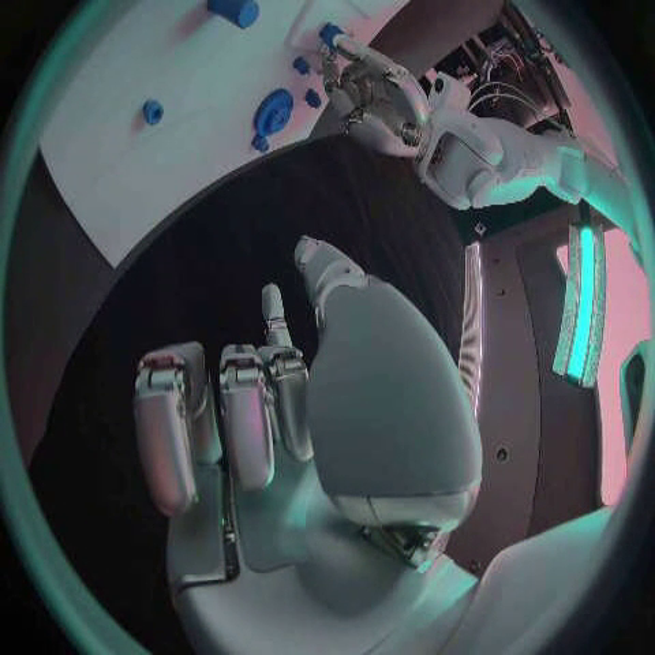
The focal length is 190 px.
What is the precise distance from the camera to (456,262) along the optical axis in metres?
1.627

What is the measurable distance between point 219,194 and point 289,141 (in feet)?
0.515

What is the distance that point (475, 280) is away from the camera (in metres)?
1.680

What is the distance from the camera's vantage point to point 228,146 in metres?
0.174

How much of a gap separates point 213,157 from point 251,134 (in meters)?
0.062

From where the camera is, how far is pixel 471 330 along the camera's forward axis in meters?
1.387

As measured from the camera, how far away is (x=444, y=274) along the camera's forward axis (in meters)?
1.291

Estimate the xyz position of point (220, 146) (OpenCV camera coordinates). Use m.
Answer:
(-0.125, -0.178, 0.163)

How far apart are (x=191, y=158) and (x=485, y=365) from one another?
5.988ft

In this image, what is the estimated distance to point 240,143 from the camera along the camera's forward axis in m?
0.189

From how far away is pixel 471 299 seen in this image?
1575mm

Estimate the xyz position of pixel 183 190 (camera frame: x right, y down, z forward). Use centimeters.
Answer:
(-17.2, -13.6, 16.4)

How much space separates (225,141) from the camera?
0.533 ft

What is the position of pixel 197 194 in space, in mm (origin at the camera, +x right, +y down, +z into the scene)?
(-173, -147, 193)

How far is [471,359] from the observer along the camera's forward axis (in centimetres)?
125.0
